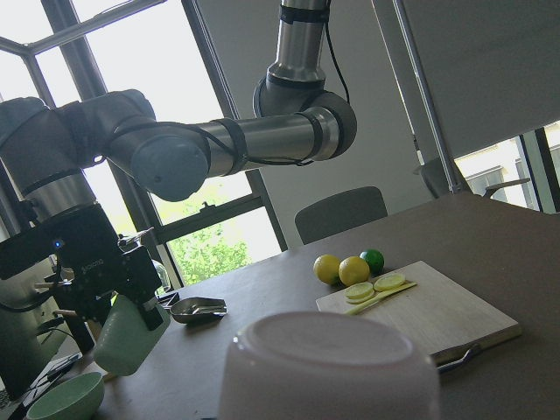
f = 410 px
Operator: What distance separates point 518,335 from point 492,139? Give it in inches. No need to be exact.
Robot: approximately 88 in
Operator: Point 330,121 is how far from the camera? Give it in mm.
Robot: approximately 669 mm
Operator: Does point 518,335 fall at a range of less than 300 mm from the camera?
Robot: nope
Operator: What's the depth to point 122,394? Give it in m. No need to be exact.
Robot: approximately 0.79 m
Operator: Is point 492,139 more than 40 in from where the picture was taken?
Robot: yep
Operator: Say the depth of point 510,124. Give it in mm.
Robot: approximately 2424 mm
